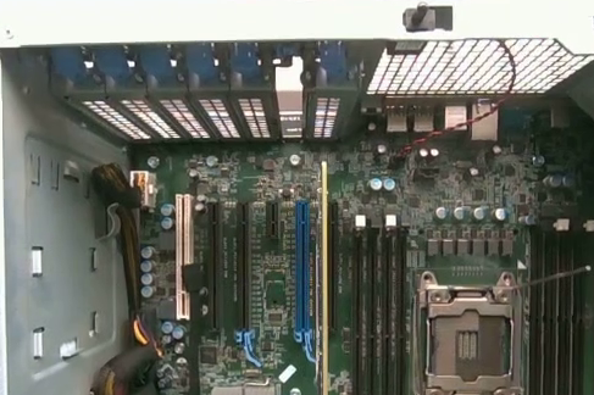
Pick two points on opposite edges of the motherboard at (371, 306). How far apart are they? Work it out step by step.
True size ≈ 31.6 cm
Opposite edges: (148, 306), (593, 306)
Apparent size = 593 − 148 = 445 px
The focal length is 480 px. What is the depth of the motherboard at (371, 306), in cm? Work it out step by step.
Distance = focal length × true size ÷ apparent size = 480 × 31.6 ÷ 445 = 34.1 cm
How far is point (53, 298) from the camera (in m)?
0.238
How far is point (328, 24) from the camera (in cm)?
18.7
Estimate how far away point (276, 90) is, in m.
0.235
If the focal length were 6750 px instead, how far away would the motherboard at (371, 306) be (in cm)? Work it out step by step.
Distance = focal length × true size ÷ apparent size = 6750 × 31.6 ÷ 445 = 479.3 cm
